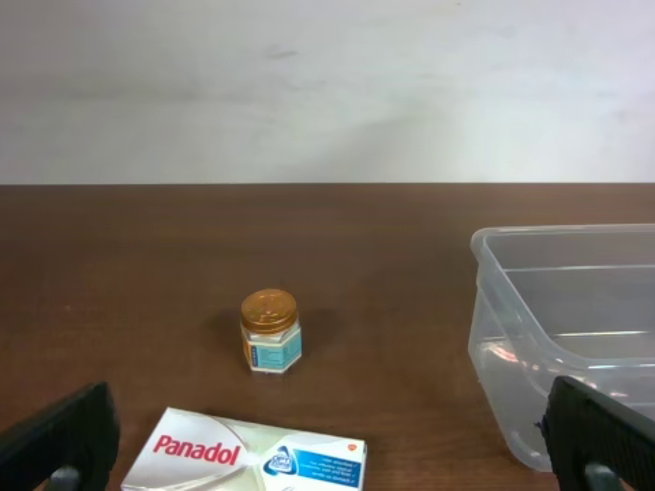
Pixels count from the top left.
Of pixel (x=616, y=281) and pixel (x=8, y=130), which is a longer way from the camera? Pixel (x=8, y=130) is further away.
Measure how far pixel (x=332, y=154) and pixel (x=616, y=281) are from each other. They're about 0.382 meters apart.
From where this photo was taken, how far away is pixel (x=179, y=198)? Looks like 0.585 meters.
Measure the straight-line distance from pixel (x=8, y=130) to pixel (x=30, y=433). ~0.667 meters
